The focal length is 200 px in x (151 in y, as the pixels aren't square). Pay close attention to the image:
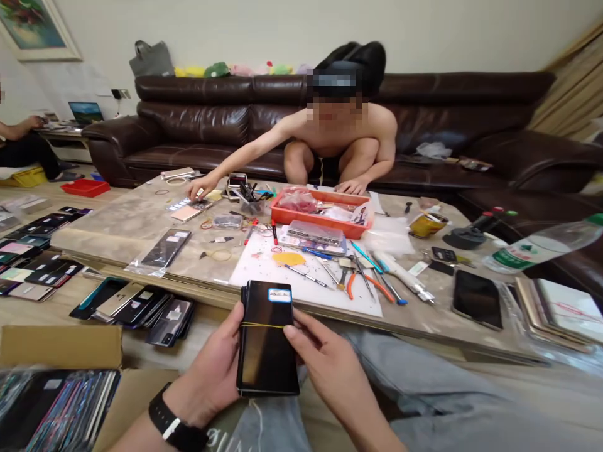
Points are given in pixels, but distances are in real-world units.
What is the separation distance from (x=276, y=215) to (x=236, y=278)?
0.946ft

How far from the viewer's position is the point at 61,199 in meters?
1.033

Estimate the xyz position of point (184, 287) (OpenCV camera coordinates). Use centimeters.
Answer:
(-38.2, 27.4, 56.5)

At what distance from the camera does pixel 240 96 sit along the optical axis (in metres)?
1.263

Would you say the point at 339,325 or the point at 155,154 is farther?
the point at 155,154

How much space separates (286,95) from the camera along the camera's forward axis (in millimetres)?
1265

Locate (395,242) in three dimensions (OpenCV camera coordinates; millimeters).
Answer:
(248, 63, 655)

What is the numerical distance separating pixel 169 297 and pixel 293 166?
908 mm

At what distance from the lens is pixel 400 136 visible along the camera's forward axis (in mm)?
1579

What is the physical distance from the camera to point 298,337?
26.1cm

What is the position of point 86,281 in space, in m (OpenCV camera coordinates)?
(-0.972, 0.347, 0.661)

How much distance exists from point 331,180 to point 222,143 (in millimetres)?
986

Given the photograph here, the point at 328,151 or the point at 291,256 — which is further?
the point at 328,151

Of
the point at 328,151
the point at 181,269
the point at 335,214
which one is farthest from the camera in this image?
the point at 328,151

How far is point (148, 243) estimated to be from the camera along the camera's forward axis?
47.3 centimetres

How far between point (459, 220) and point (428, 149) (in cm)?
93.7

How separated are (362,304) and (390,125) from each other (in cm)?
84.5

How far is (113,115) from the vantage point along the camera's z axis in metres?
1.384

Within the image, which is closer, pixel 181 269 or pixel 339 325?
pixel 181 269

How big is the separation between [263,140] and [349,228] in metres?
0.540

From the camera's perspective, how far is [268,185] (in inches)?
34.98

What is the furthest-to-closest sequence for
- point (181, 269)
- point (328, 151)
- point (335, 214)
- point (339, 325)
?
point (328, 151)
point (335, 214)
point (339, 325)
point (181, 269)

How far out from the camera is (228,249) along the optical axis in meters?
0.519
